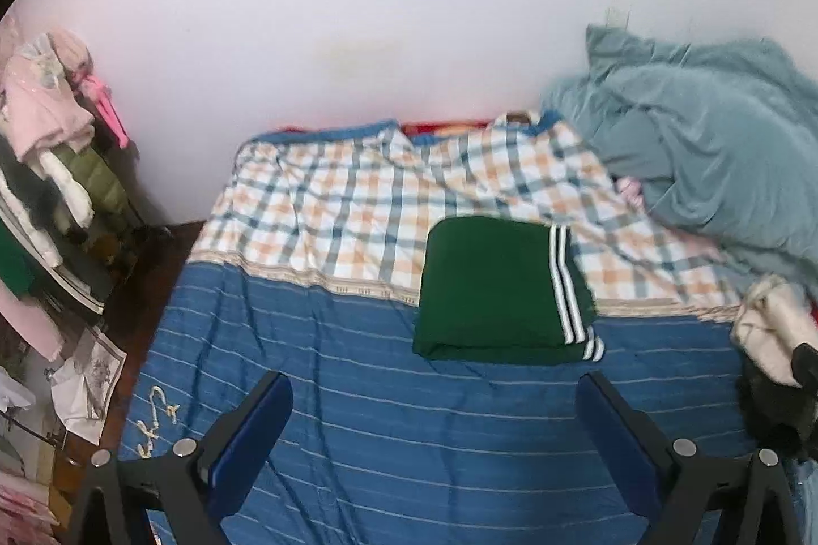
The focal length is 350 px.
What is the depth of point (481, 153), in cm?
83.2
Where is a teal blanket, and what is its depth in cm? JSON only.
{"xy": [708, 177], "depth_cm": 52.2}
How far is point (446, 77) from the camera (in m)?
0.918
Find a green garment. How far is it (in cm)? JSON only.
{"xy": [503, 290], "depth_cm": 62.0}
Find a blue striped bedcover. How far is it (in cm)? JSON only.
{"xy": [459, 484], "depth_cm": 45.8}
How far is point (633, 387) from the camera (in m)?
0.513
